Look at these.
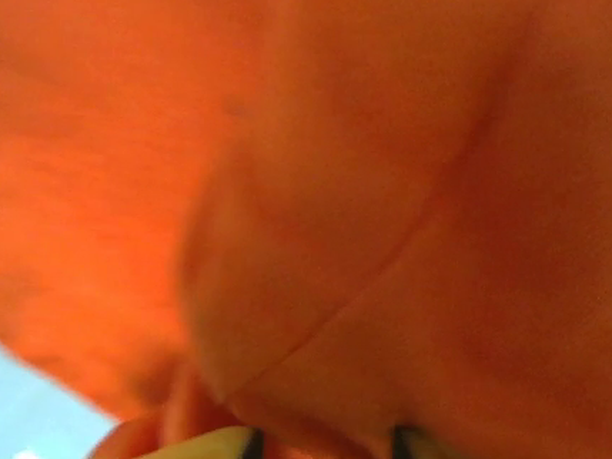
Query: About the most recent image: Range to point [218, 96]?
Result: 12.6 centimetres.
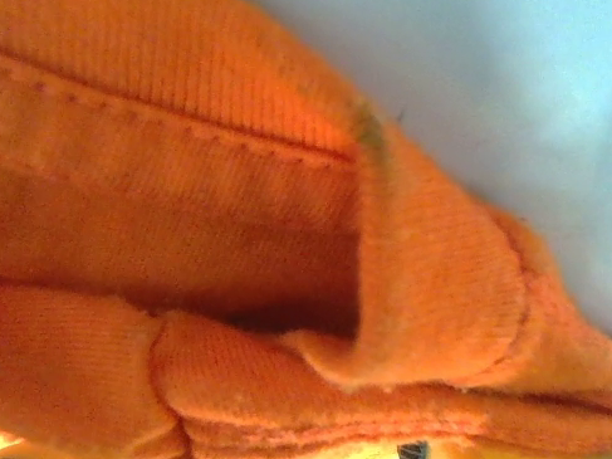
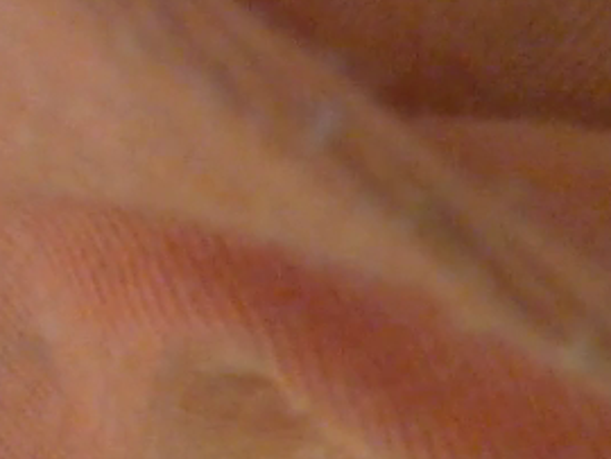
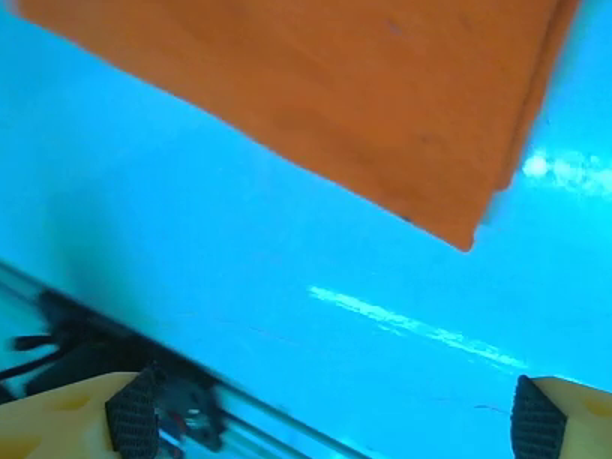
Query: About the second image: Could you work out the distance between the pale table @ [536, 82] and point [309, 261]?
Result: 3.0 centimetres.
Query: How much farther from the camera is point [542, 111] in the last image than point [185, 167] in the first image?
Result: 3.3 centimetres.
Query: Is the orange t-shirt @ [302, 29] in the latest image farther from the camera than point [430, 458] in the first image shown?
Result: Yes.
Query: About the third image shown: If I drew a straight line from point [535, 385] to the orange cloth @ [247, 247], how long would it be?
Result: 2.2 centimetres.
